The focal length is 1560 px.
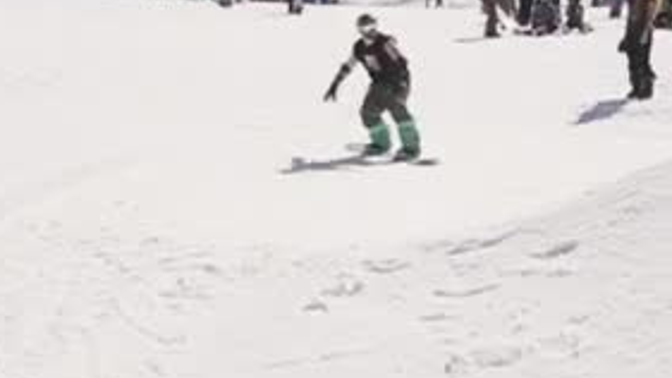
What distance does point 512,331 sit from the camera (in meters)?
6.73

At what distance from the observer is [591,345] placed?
6.36 meters

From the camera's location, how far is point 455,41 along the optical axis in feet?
76.7

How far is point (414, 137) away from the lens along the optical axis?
12791 mm

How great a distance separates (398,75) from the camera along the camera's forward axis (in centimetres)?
1290

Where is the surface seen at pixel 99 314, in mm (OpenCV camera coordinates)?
(-1182, 626, 7914)

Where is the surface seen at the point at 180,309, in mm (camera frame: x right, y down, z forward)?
(-775, 602, 7891)

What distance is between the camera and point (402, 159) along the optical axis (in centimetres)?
1280

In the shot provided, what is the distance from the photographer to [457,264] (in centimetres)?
779

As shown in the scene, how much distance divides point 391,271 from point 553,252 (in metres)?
0.92

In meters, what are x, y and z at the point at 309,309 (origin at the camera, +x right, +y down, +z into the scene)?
(-0.13, 0.58, 7.58)

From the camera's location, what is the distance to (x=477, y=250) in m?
7.91

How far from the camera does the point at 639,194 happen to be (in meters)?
7.75
